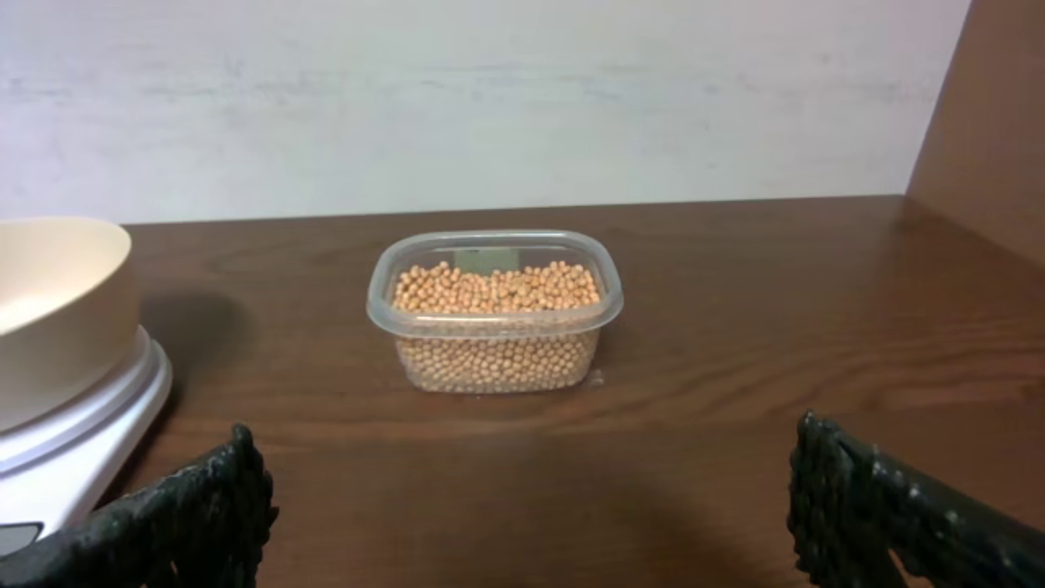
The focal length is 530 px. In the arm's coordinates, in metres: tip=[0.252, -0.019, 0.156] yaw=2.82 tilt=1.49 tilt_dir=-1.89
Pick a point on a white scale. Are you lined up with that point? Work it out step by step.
White scale: at (75, 428)
Going straight down, the gripper lands: below the image
Offset right in the image ≈ -0.239 m
Offset up in the image ≈ 0.143 m
Image right, in the arm's axes = (cos(yaw), sin(yaw)) = (cos(2.82), sin(2.82)) = (-0.949, 0.316)
Image up, in the arm's axes = (-sin(yaw), cos(yaw)) = (-0.316, -0.949)
Move = offset right * image right + offset up * image up = -0.239 * (-0.949, 0.316) + 0.143 * (-0.316, -0.949) = (0.182, -0.211) m
Target = tip + move = (0.252, -0.019) + (0.182, -0.211) = (0.434, -0.230) m
Distance to move = sqrt(0.182^2 + (-0.211)^2) = 0.279 m
Lined up (within 0.02 m)? 0.279 >= 0.02, so no
